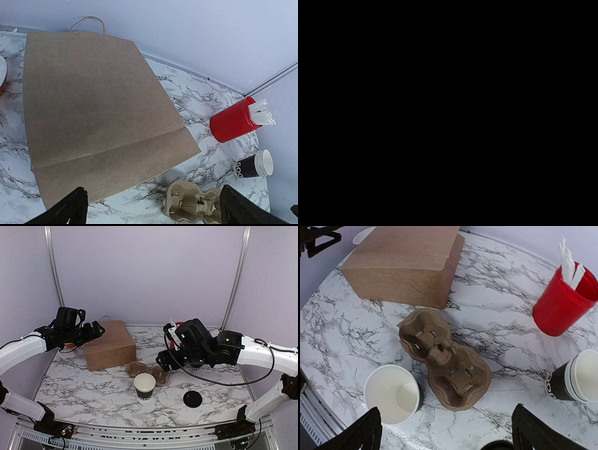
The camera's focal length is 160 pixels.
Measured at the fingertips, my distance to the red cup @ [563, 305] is 28.8 cm.
